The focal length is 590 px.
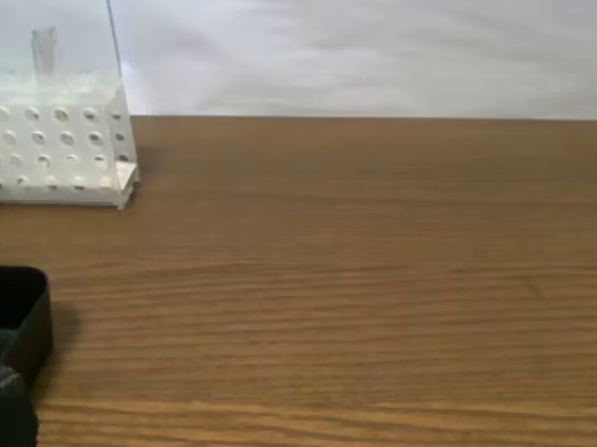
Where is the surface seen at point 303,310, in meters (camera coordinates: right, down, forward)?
(0.004, 0.055, 0.372)

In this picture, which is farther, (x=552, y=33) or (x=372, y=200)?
(x=552, y=33)

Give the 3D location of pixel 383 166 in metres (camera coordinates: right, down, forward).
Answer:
(0.077, -0.051, 0.532)

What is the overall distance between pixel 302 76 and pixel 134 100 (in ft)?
0.583

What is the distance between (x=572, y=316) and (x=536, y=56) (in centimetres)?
32.1

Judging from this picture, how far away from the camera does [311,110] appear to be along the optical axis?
2.036ft

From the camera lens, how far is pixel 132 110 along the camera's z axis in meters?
0.629

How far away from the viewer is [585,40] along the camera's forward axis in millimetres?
571

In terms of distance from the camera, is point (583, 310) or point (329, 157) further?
point (329, 157)

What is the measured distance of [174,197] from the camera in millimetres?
490

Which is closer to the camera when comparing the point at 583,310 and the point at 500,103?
the point at 583,310

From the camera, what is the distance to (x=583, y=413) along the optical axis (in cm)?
30.3

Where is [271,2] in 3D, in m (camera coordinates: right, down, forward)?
(-0.025, -0.211, 0.566)

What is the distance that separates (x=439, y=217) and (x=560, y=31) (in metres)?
0.256

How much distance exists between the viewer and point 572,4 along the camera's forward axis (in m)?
0.554

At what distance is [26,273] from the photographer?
1.089 feet

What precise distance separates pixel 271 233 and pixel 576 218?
240mm

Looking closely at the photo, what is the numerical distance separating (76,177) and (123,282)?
4.64 inches

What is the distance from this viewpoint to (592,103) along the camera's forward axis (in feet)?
1.992

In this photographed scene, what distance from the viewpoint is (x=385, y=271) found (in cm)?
40.5

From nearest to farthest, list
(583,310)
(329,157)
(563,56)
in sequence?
(583,310), (329,157), (563,56)

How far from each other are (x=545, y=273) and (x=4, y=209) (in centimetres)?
41.4

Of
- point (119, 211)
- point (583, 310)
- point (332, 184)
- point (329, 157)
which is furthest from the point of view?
point (329, 157)
